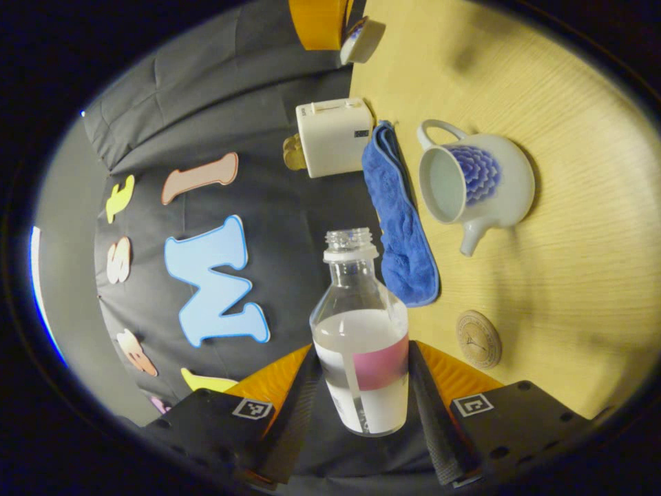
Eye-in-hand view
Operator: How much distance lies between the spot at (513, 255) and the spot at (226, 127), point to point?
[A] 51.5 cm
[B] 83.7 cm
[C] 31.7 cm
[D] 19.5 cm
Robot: [B]
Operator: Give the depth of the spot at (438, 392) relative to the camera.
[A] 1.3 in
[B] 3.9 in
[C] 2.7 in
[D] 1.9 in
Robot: [C]
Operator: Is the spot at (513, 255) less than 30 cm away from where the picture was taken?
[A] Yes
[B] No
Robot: [A]
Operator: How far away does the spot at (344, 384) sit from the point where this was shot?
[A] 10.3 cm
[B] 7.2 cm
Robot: [A]
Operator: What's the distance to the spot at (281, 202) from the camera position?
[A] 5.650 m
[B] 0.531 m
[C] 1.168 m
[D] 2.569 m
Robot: [B]
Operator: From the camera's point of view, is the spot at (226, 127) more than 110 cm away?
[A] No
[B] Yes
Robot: [A]
